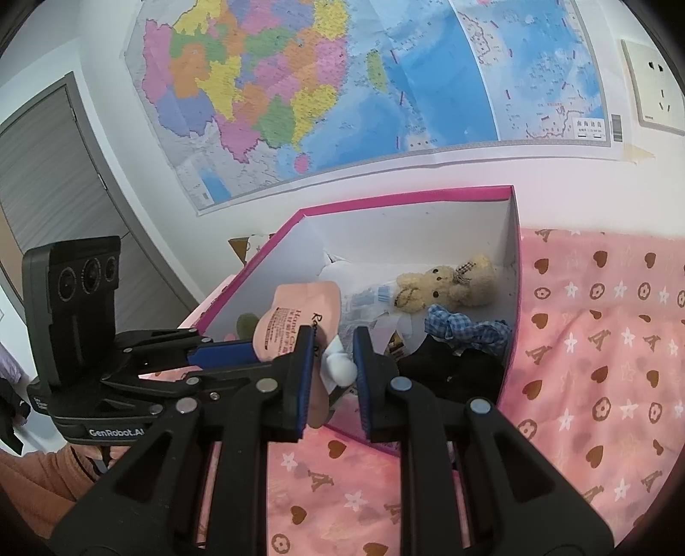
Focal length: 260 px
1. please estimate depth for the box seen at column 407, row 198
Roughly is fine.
about 28 centimeters
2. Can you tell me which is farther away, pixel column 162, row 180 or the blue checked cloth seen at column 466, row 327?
pixel column 162, row 180
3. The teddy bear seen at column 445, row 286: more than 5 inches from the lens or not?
yes
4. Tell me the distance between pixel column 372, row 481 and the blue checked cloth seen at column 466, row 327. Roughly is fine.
about 15 centimeters
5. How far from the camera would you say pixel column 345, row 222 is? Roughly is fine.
about 35 centimeters
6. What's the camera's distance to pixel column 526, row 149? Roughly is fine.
about 19 centimeters
